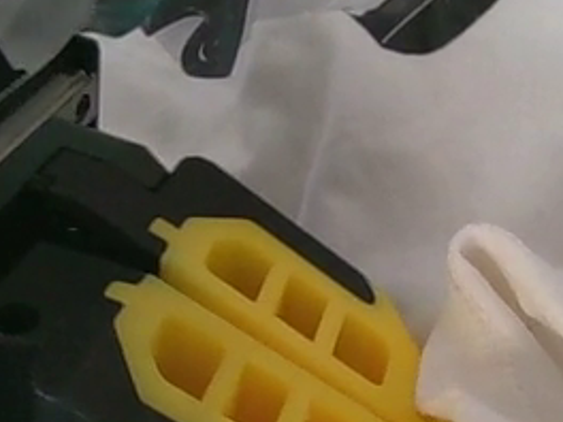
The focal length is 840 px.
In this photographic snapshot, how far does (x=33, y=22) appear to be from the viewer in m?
0.11

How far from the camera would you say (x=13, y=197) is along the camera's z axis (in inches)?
4.73

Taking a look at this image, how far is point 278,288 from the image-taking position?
129mm

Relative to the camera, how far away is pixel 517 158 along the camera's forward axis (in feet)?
0.53

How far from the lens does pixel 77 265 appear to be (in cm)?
11.8

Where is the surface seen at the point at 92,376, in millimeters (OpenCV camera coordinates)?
(-23, 20, 104)

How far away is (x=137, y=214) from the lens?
4.93 inches

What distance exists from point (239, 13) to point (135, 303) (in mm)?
140

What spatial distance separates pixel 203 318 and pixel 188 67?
0.14 metres

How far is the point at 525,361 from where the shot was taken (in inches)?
4.54

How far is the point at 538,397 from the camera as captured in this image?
0.11 meters

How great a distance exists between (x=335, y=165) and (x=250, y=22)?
4.8 centimetres

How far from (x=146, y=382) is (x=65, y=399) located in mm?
11

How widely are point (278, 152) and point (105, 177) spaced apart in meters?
0.07

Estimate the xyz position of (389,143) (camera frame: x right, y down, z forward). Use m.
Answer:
(0.023, -0.014, 0.178)

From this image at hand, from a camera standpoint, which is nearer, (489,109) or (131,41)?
(489,109)

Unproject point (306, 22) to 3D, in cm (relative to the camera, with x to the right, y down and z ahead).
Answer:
(0.6, -4.0, 18.8)

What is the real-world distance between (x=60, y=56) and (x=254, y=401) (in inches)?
2.91

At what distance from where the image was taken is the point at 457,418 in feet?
0.38
